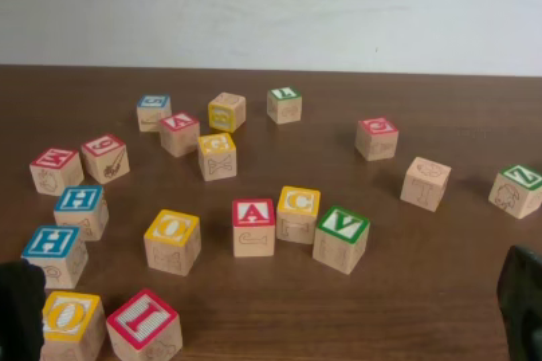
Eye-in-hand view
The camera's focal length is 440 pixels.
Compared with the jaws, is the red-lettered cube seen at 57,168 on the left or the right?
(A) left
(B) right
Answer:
(A)
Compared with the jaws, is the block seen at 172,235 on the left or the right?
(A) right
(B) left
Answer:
(B)
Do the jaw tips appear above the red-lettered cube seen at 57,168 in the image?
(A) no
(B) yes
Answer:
(A)
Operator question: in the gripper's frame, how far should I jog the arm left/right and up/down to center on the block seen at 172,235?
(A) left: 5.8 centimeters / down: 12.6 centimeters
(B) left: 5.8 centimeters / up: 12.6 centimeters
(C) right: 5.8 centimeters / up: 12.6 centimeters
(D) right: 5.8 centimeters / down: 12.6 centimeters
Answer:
(A)
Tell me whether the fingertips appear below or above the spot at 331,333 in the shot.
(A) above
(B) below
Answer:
(A)
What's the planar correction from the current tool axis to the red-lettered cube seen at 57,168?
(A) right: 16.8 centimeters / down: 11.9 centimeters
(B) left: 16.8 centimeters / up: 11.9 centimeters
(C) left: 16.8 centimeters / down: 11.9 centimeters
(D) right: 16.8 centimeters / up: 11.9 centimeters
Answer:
(C)
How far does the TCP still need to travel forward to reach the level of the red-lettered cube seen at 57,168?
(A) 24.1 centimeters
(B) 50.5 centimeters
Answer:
(A)
